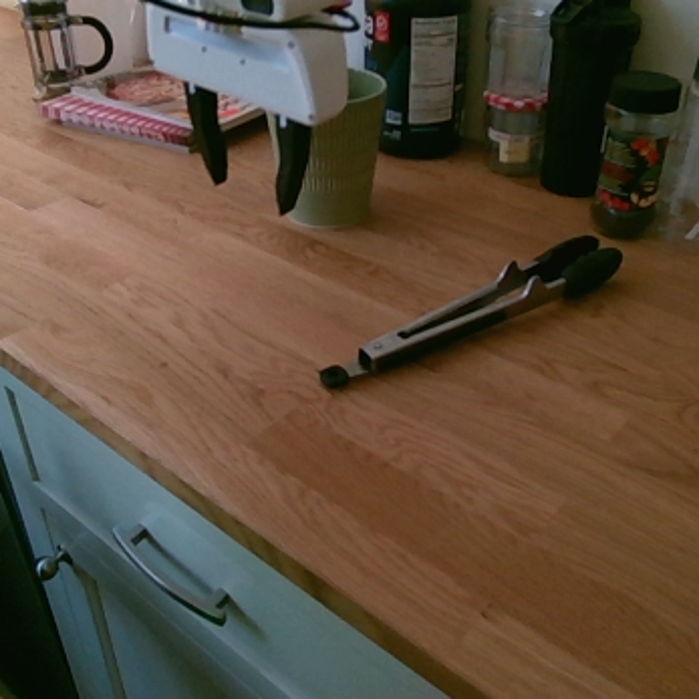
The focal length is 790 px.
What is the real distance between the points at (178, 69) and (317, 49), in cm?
16.0
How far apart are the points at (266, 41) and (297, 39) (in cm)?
4.2
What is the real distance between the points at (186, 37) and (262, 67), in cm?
8.8
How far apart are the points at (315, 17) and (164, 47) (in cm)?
16.5
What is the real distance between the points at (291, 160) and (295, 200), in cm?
4.5
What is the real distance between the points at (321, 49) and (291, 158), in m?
0.10
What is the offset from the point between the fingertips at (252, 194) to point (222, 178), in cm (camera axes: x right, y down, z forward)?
-3.1, -1.7, 2.0
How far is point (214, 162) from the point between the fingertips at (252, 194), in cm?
4.6
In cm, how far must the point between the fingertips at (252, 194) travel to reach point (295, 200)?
4.9
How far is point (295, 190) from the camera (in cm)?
67.6
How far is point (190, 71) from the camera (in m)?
0.66
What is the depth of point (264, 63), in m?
0.60
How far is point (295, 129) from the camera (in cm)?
63.3
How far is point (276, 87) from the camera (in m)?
0.60
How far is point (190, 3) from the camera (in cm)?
58.6
